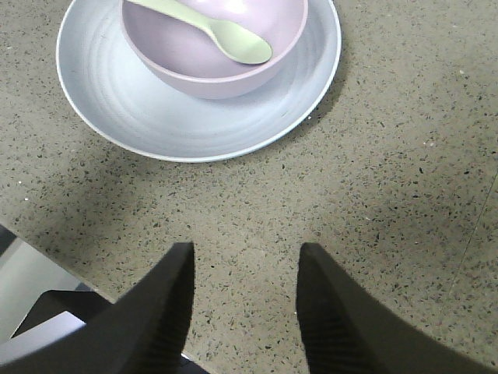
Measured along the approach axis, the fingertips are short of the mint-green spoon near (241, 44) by 238 mm.
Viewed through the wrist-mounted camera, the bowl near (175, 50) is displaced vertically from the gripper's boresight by 54 mm up.
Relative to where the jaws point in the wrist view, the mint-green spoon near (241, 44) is 58 mm up.
